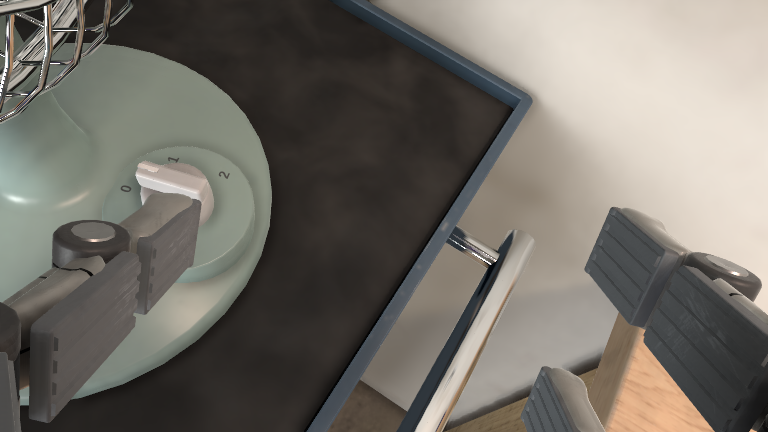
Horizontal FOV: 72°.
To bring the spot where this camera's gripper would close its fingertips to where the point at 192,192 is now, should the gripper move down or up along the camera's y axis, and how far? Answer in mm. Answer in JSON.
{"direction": "up", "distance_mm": 31}

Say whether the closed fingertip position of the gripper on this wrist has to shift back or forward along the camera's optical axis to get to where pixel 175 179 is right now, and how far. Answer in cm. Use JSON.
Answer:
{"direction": "forward", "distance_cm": 8.9}

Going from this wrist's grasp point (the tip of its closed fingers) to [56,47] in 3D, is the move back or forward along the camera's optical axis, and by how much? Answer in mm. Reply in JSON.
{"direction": "forward", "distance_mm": 26}

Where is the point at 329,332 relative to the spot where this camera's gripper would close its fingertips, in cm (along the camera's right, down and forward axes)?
(-2.9, 4.1, 13.3)

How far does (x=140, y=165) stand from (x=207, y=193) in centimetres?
3.1

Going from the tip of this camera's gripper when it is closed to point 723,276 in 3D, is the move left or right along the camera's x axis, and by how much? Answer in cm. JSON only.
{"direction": "right", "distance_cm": 7.0}

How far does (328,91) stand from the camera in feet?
1.165

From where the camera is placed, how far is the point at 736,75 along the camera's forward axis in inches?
11.53

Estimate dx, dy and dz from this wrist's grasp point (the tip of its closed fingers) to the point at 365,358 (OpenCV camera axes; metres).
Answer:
(-0.009, 0.051, 0.120)

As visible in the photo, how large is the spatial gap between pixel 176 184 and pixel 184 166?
2.0 centimetres

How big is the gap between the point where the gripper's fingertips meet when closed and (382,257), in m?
0.159

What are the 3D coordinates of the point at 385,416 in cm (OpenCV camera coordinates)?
(0.3, 44.9, 118.5)

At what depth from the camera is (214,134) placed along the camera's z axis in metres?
0.298

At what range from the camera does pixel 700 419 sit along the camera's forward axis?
14.87 inches

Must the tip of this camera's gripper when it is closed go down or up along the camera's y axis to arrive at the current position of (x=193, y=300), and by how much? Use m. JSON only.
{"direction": "down", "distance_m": 0.020}

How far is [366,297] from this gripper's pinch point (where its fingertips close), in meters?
0.148

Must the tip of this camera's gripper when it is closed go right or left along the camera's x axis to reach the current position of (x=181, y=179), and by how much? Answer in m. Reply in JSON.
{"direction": "left", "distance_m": 0.090}

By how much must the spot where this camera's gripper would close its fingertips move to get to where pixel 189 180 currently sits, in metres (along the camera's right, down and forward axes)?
(-0.087, -0.037, 0.090)

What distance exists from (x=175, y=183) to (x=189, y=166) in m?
0.020

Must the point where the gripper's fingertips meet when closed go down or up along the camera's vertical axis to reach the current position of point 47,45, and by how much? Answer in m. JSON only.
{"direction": "up", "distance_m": 0.059}
